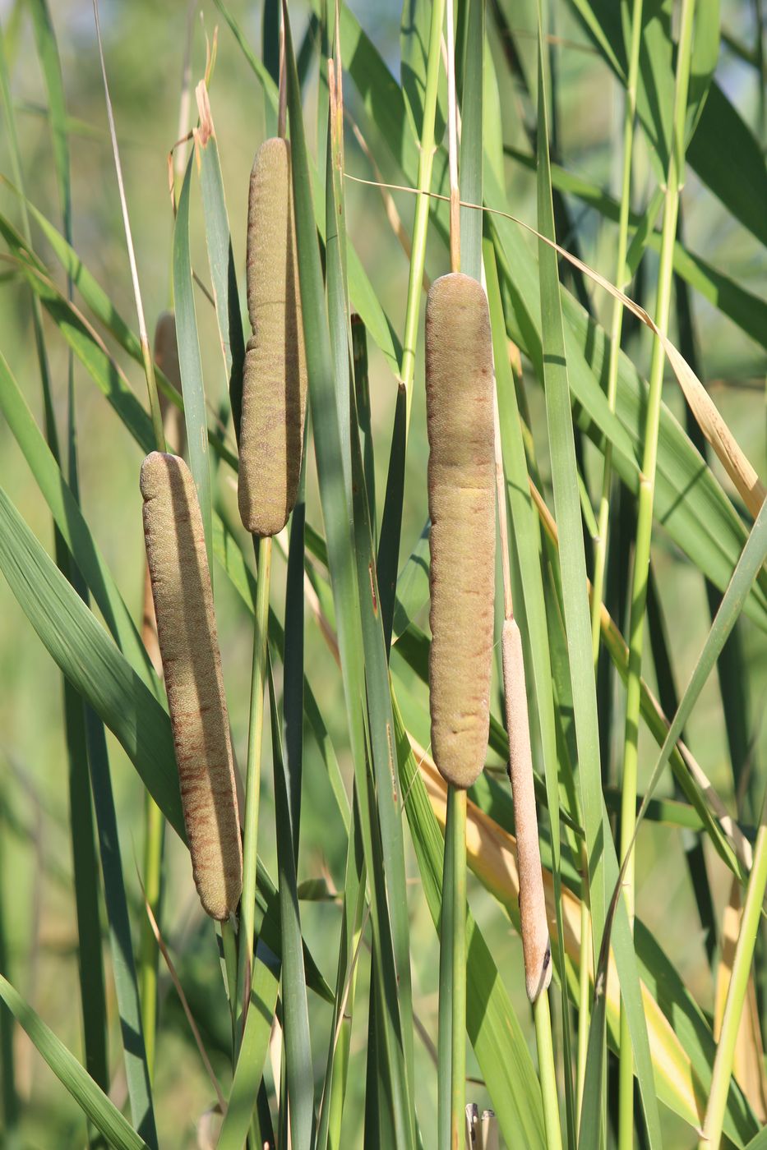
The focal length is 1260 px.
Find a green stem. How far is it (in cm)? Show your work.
Pixel: (253, 779)
Opposite edges: (240, 1034), (267, 537)
Span in pixels = sqrt((267 - 240)**2 + (1034 - 537)**2) = 498 px
Physical span ~ 17.5 cm
Distance = focal length * physical span / span in pixels = 1260 * 17.5 / 498 = 44.3 cm
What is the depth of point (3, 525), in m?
0.458
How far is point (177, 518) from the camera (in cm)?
43.1
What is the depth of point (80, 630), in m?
0.463
